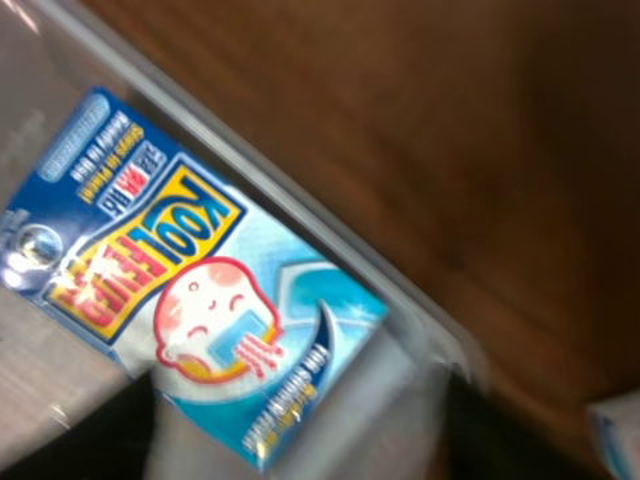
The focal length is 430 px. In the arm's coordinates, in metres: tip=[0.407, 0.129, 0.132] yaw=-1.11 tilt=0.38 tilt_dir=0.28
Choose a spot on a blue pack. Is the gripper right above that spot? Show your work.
Blue pack: at (131, 242)
Spot straight below the gripper: (283, 298)
Gap right in the picture ≈ -0.071 m
Gap up in the picture ≈ 0.026 m
Picture right, in the arm's axes = (cos(yaw), sin(yaw)) = (cos(-1.11), sin(-1.11)) = (0.445, -0.896)
Picture up, in the arm's axes = (-sin(yaw), cos(yaw)) = (0.896, 0.445)
Move = gap right × picture right + gap up × picture up = -0.071 × (0.445, -0.896) + 0.026 × (0.896, 0.445) = (-0.008, 0.075) m
Target = tip + move = (0.407, 0.129) + (-0.008, 0.075) = (0.399, 0.204) m
Length of the move = √((-0.008)² + 0.075²) = 0.075 m
Lined up (within 0.02 m)? 0.075 ≥ 0.02, so no
